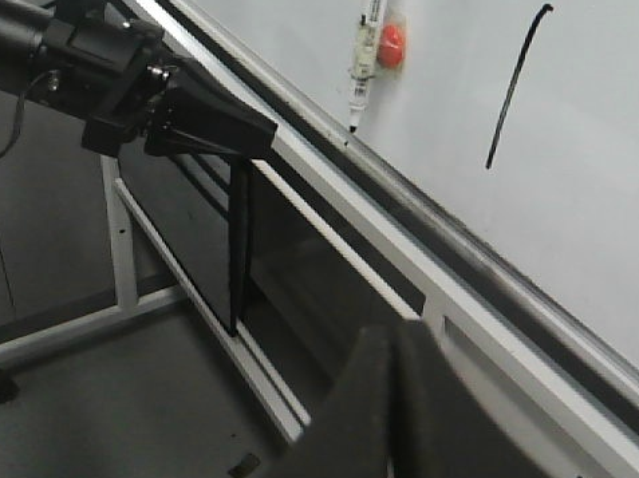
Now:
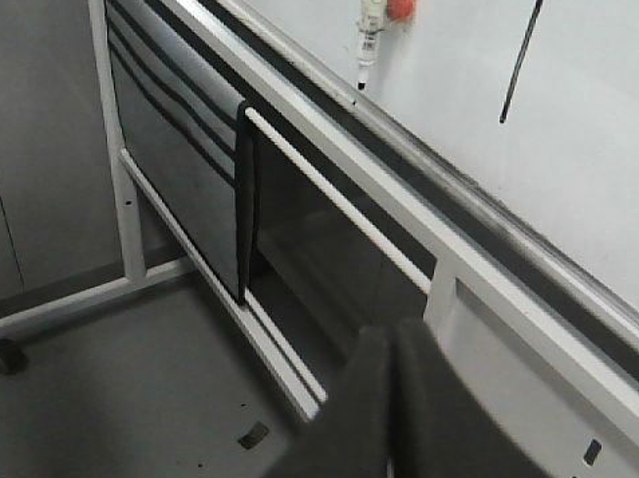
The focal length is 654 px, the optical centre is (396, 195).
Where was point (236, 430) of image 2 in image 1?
[226, 461]
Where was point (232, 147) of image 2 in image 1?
[226, 181]
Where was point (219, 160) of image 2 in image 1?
[213, 192]
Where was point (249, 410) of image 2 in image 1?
[240, 441]
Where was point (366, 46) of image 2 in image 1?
[357, 91]
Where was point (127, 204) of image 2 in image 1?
[121, 232]
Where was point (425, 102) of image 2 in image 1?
[414, 145]
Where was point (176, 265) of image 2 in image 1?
[167, 293]
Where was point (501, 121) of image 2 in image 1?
[487, 166]
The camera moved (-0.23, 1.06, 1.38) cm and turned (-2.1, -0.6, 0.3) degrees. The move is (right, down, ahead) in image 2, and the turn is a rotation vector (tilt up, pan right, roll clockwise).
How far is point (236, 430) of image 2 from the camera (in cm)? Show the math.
Same point in image 1: (226, 461)
Lens distortion: small
With the camera's turn undone = (226, 461) rotated by (2.1, 0.6, -0.3) degrees = (237, 434)
Shift in y = 434 − 430 = 4 px, too small to triangulate
Estimated depth ≈ 118.6 cm
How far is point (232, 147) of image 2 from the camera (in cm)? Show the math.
Same point in image 1: (226, 181)
Lens distortion: small
With the camera's turn undone = (226, 181) rotated by (2.1, 0.6, -0.3) degrees = (233, 158)
Shift in y = 158 − 147 = 11 px
Pixels from centre = 158 − 195 = -37 px
Depth = (focal length × move down − pixels from centre × move ahead) ÷ shift = (654 × 1.06 − (-37) × 1.38) ÷ 11 = (693.24 − (-51.06)) ÷ 11 = 744.3 ÷ 11 = 67.7 cm
